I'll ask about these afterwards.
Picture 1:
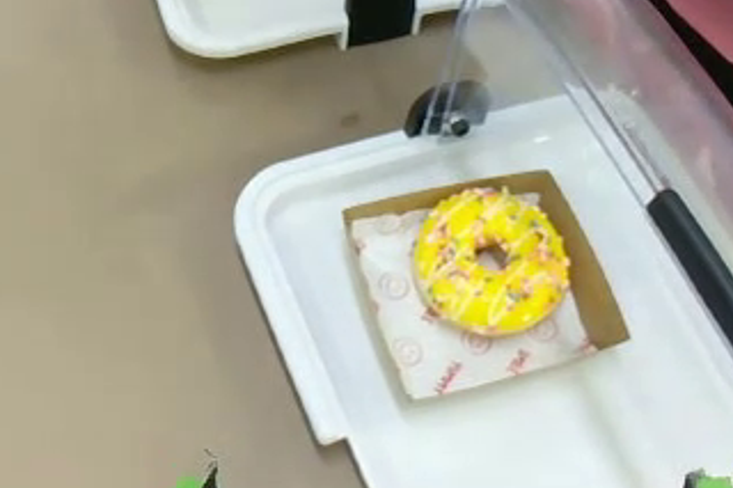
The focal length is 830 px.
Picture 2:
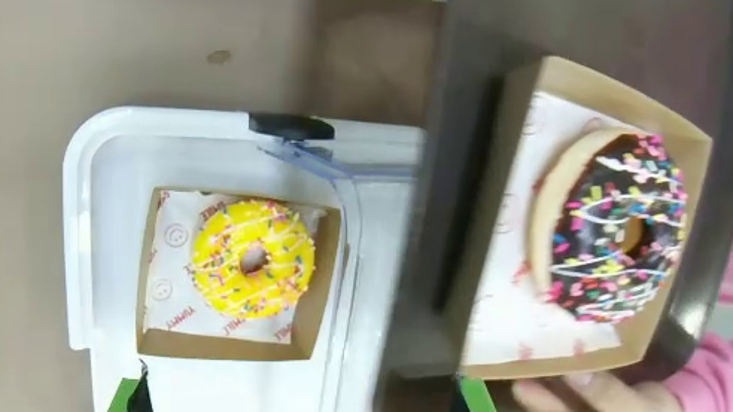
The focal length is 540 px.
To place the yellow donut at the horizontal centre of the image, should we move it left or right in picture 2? right
